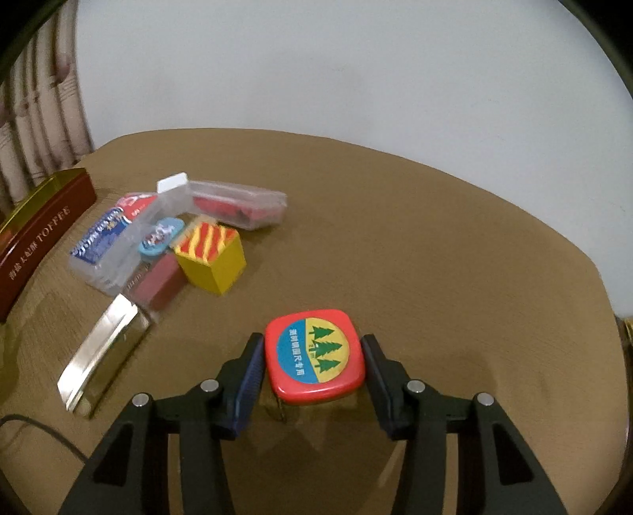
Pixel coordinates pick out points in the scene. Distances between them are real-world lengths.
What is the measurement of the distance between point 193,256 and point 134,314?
5.7cm

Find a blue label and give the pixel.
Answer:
[107,242]

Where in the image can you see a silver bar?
[103, 349]

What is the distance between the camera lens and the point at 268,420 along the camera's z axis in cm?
10.4

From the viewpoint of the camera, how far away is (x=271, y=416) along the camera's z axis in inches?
4.15

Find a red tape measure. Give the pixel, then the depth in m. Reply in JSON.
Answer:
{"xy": [315, 357], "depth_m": 0.099}

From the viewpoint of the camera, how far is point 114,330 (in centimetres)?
10.8

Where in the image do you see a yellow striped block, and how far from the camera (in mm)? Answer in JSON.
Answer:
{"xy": [212, 254], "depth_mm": 138}

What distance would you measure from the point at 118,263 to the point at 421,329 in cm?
22.6

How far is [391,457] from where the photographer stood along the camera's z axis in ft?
0.294

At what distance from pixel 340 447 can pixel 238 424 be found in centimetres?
6.5

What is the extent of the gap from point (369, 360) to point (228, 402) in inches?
2.25

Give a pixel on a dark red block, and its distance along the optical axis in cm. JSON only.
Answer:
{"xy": [158, 285], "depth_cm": 13.7}

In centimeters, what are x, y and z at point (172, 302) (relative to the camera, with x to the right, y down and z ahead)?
(-10.2, 2.9, 14.6)

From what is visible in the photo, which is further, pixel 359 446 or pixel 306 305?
pixel 306 305

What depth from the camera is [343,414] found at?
107mm

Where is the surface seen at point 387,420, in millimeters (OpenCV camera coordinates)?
(22, 51, 64)

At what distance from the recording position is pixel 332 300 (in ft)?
0.496

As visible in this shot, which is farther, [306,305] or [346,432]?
[306,305]

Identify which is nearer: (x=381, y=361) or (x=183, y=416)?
(x=183, y=416)

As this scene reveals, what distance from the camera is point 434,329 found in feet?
0.452

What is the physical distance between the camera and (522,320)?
13.9 cm

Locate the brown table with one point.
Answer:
[435, 258]
